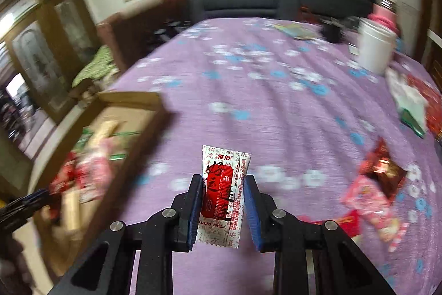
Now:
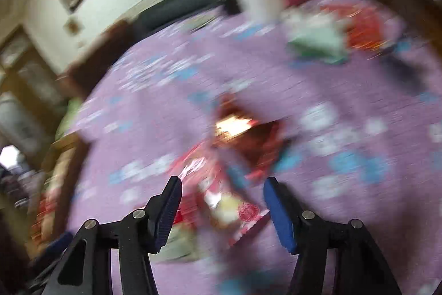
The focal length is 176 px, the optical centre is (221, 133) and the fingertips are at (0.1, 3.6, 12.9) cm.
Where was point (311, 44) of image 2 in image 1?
[413, 115]
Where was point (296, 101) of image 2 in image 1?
[406, 157]
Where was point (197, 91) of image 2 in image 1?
[338, 115]
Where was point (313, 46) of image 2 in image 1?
[414, 117]
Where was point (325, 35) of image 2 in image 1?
[418, 110]
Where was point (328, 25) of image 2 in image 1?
[420, 102]
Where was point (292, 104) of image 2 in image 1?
[407, 159]
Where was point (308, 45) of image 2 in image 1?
[412, 115]
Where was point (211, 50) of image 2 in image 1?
[333, 73]
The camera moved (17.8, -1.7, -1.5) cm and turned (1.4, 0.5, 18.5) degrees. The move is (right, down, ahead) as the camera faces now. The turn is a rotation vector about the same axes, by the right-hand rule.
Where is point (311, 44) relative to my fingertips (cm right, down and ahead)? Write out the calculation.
Match in image 1: (413, 115)
Lens distortion: too large to triangulate
Estimated depth ≈ 17.1 cm
Right of the camera ≈ 10.8 cm
Down from the camera ≈ -10.7 cm
From the fingertips = (right, down, depth) - fingertips = (10.8, -10.7, 17.1) - (0.1, 3.6, 12.9) = (10.7, -14.3, 4.2) cm
Between the fingers? no
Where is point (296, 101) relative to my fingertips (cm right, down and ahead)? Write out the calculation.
Match in image 1: (406, 157)
Lens distortion: too large to triangulate
Estimated depth ≈ 15.3 cm
Right of the camera ≈ 7.1 cm
Down from the camera ≈ -3.0 cm
From the fingertips = (right, down, depth) - fingertips = (7.1, -3.0, 15.3) - (0.1, 3.6, 12.9) = (7.0, -6.6, 2.4) cm
Between the fingers? no
